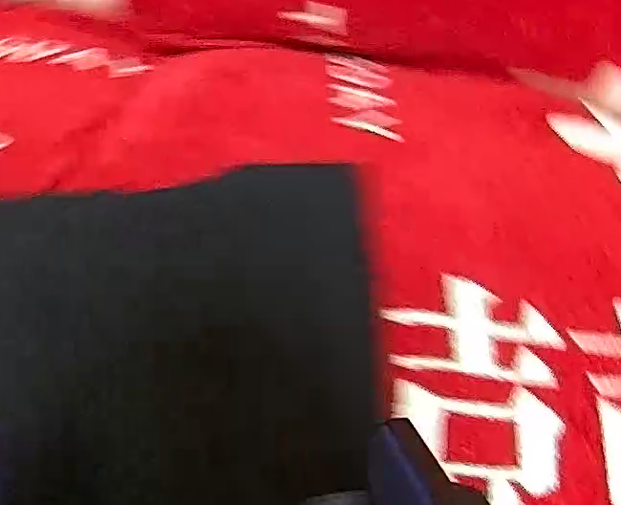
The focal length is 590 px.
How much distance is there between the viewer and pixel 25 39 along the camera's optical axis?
18.09 inches

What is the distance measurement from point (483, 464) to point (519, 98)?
324mm

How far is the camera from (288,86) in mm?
446

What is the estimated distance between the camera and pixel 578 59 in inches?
17.22

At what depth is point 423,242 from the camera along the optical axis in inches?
13.12

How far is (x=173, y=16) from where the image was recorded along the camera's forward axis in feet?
1.604

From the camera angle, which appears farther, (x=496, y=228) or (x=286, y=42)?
(x=286, y=42)

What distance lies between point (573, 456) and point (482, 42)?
1.079 ft

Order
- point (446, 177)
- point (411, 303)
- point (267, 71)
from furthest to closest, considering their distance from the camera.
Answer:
point (267, 71) → point (446, 177) → point (411, 303)

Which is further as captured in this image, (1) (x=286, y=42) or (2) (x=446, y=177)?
(1) (x=286, y=42)

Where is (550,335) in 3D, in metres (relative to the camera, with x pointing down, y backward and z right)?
(0.043, -0.299, 0.132)

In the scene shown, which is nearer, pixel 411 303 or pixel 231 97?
pixel 411 303

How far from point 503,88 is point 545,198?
0.419 ft

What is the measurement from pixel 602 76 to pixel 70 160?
16.97 inches

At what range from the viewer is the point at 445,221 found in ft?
1.146

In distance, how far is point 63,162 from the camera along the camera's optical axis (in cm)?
37.6

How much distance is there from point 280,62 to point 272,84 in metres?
0.043

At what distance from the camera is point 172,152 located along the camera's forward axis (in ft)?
1.244

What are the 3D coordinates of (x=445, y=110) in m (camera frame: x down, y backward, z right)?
(-0.110, -0.445, 0.109)

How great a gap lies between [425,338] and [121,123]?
0.912 feet

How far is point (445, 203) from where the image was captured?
1.189 feet

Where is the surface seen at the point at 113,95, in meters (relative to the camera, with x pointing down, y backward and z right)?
(-0.130, -0.447, -0.156)

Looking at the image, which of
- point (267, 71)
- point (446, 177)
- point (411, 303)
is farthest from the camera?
point (267, 71)
